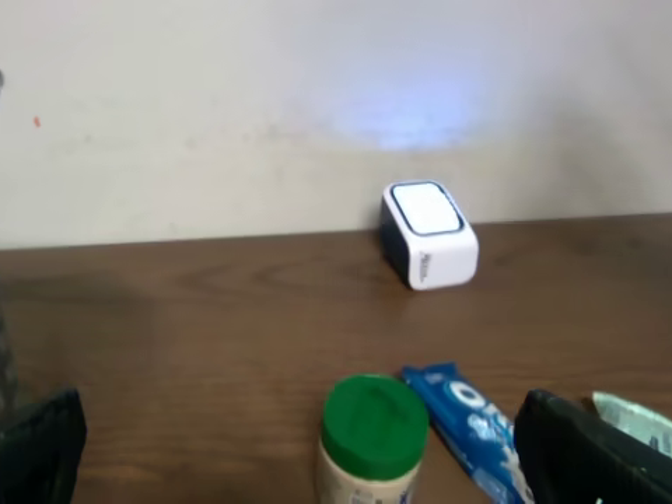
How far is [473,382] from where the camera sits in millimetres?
431

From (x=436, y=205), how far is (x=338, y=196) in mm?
135

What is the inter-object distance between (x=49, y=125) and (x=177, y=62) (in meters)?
0.166

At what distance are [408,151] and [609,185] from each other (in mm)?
339

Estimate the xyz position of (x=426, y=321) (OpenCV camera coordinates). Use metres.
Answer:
(0.096, 0.075, 0.502)

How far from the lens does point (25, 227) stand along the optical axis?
547 millimetres

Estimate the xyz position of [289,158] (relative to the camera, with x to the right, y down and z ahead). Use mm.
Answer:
(-62, -120, 583)

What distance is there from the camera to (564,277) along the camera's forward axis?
23.46 inches

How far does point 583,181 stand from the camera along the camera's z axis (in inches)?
27.87

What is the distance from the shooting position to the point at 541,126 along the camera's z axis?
0.642 meters

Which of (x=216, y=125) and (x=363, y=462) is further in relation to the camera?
(x=216, y=125)

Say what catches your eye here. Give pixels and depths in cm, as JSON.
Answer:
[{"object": "green-lidded jar", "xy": [374, 434], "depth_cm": 27.6}, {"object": "scanner", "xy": [429, 234], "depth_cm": 53.1}]

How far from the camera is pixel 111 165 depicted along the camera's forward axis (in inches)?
21.03

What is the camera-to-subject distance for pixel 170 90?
0.508 meters

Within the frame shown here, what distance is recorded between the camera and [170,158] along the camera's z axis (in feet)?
1.796

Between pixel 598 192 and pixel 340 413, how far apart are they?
2.042ft

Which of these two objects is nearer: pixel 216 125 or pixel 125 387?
pixel 125 387

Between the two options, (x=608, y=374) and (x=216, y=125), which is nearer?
(x=608, y=374)
